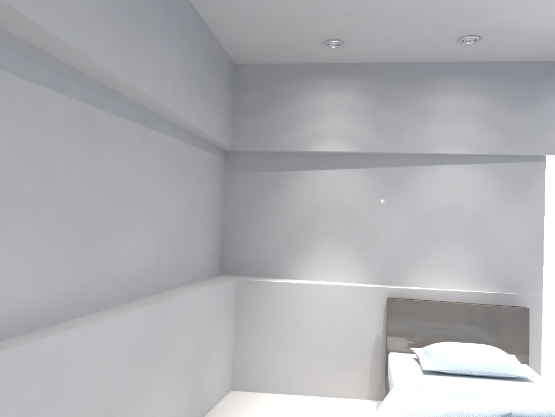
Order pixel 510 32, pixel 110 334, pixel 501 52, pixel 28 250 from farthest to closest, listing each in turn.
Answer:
pixel 501 52 → pixel 510 32 → pixel 110 334 → pixel 28 250

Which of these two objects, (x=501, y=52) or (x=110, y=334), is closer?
(x=110, y=334)

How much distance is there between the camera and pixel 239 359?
392 centimetres

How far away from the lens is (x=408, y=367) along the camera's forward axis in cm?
329

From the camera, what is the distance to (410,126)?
3.95m

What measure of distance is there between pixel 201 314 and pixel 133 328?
895 mm

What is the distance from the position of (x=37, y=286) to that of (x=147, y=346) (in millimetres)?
818

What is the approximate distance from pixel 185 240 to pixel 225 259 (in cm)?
90

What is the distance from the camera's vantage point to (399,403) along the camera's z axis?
2516 millimetres

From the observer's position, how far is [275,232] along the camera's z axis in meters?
4.19

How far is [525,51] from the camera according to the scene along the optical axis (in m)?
3.65

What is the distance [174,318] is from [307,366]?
4.82 ft

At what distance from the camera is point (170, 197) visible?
314cm

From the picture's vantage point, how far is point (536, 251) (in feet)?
12.5

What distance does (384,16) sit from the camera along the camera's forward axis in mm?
3147

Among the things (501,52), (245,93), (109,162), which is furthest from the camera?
(245,93)

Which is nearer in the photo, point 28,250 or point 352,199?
point 28,250

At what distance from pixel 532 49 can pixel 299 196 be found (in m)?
2.11

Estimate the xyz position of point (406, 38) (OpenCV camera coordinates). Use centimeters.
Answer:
(94, -123, 348)

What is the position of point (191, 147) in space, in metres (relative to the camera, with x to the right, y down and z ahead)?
(-0.62, -0.44, 3.48)

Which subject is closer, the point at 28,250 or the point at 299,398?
the point at 28,250

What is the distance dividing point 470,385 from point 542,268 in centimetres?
136

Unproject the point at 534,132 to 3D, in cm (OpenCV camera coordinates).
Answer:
(203, -60, 380)
